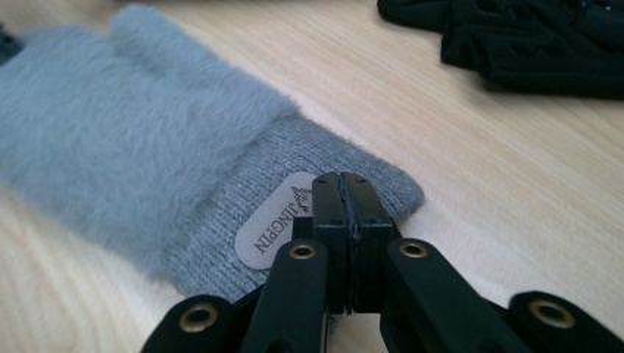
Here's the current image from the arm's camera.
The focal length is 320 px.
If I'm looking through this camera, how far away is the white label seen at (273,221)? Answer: 10.9 cm
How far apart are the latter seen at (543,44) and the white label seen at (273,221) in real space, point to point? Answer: 15.7 cm
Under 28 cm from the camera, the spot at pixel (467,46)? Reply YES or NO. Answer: YES
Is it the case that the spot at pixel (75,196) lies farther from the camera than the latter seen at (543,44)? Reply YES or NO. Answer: NO
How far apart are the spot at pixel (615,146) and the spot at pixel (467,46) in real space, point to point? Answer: 8.1 cm
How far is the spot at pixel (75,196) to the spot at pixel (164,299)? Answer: 5.2 cm
